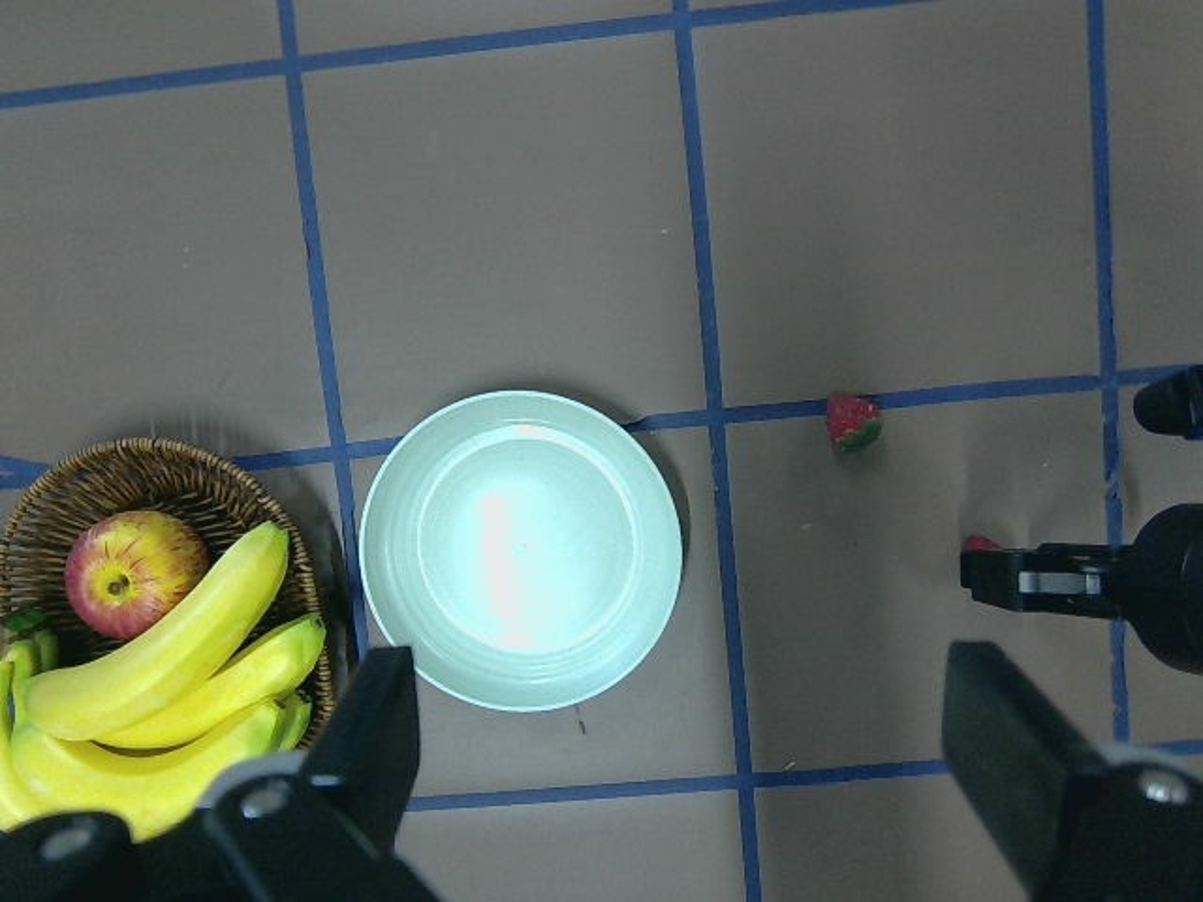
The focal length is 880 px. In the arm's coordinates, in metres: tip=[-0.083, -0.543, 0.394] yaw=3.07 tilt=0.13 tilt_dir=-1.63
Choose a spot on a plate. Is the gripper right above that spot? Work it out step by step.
Plate: at (519, 527)
Going straight down, the gripper lands at: (651, 466)
Offset right in the picture: about -0.082 m
Offset up in the picture: about -0.039 m
Picture right, in the arm's axes = (cos(yaw), sin(yaw)) = (cos(3.07), sin(3.07)) = (-0.997, 0.072)
Picture up, in the arm's axes = (-sin(yaw), cos(yaw)) = (-0.072, -0.997)
Move = offset right * picture right + offset up * picture up = -0.082 * (-0.997, 0.072) + (-0.039) * (-0.072, -0.997) = (0.085, 0.033) m
Target = tip + move = (-0.083, -0.543) + (0.085, 0.033) = (0.002, -0.510) m
Length of the move = sqrt(0.085^2 + 0.033^2) = 0.091 m
Lined up (within 0.02 m)? 0.091 >= 0.02, so no
